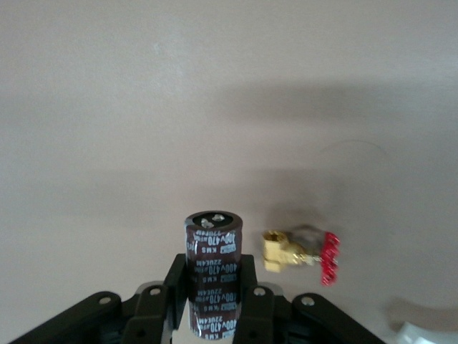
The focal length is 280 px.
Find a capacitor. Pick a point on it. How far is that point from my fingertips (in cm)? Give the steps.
Where the fingertips would meet: pixel (213, 280), depth ≈ 16.4 cm
Capacitor: pixel (212, 258), depth ≈ 13.1 cm
Ahead = object depth − fingertip depth = 13.1 − 16.4 = -3.3 cm
Right of the fingertips ≈ 0.1 cm
Down from the fingertips ≈ -2.3 cm
Total distance = √(ahead² + right² + down²) = √((-3.3)² + 0.1² + (-2.3)²) = 4.0 cm
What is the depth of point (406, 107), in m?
0.25
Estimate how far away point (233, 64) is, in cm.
25.0
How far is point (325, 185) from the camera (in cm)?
27.5
